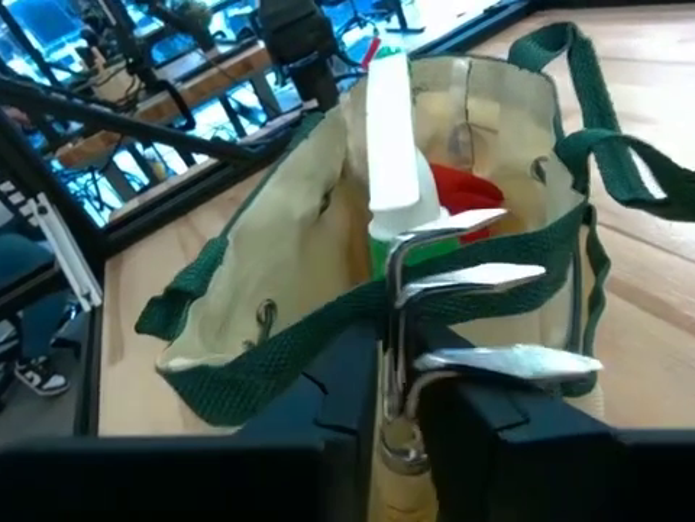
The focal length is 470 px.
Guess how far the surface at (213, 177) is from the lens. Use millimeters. 630 mm
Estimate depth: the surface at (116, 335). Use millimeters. 446 mm
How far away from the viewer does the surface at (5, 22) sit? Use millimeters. 2098 mm
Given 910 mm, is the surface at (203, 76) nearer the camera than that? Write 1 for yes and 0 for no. 0
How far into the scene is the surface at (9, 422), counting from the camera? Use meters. 1.912 m
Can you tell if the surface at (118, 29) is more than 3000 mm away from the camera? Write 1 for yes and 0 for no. 0
